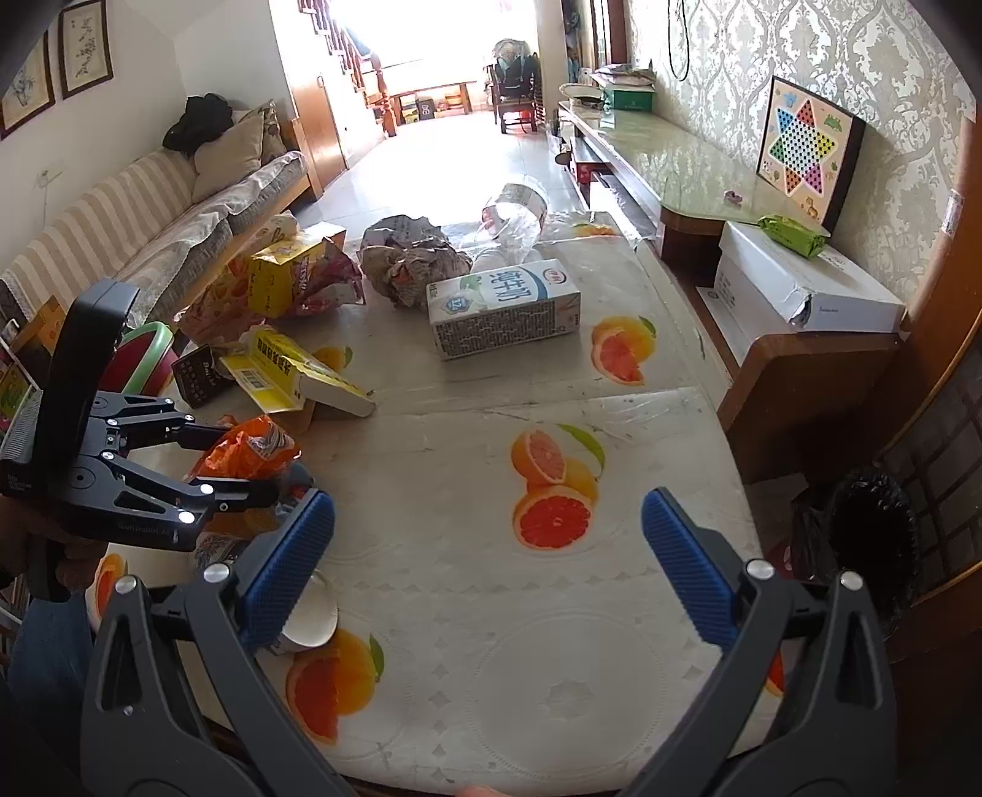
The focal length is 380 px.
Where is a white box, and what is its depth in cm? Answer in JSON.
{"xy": [496, 308], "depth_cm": 25.7}
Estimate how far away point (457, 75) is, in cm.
341.1
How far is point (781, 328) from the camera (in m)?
0.384
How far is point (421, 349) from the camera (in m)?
0.294
